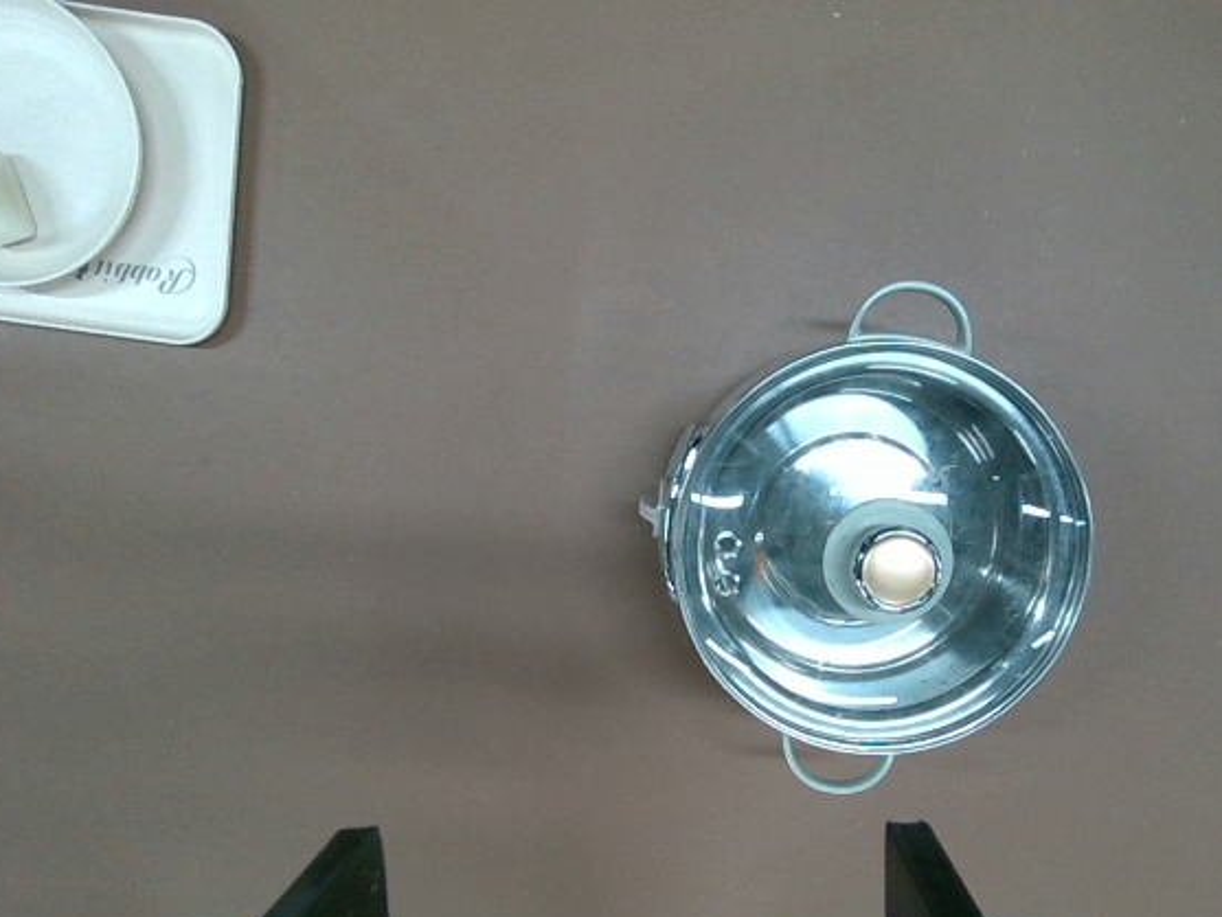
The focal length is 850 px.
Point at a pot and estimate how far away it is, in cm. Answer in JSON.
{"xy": [880, 571], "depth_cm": 44.0}
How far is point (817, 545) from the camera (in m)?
0.530
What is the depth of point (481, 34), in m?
0.584
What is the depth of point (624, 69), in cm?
58.4
